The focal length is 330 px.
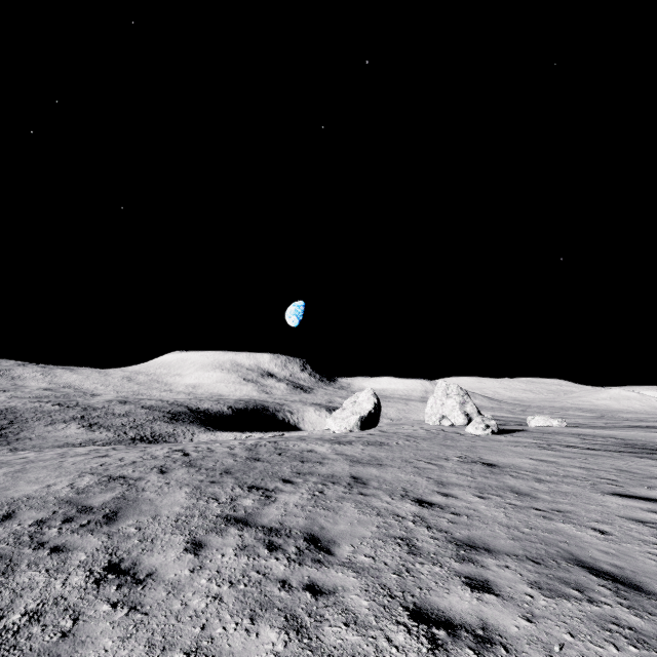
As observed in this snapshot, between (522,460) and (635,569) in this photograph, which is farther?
(522,460)

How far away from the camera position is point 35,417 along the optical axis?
77.5 m

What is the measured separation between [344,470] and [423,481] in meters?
2.58

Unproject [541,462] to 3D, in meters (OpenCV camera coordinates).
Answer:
(8.01, 5.04, 12.35)

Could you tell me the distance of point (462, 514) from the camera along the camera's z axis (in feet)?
21.9

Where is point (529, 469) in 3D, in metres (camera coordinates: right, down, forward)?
(6.81, 4.79, 11.15)

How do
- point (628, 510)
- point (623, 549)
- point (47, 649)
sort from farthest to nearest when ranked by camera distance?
point (628, 510)
point (623, 549)
point (47, 649)

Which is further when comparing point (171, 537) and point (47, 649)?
point (171, 537)

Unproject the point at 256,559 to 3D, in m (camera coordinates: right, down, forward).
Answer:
(-1.06, 3.38, 4.79)

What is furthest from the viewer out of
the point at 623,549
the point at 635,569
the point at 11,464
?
the point at 11,464

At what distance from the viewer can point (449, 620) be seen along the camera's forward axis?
11.5 ft

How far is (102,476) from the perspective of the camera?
9.44 meters

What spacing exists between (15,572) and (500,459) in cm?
1402

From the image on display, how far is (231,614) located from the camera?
3.64 metres

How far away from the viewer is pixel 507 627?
11.2 feet

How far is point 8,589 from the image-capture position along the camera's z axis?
4035mm

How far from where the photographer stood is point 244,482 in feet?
29.2

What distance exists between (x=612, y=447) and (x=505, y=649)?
19116 mm

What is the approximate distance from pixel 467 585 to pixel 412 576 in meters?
0.68

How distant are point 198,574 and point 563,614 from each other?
4407 millimetres

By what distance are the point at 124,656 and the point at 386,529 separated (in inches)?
162

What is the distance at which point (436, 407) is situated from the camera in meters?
41.2

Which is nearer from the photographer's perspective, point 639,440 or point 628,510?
point 628,510
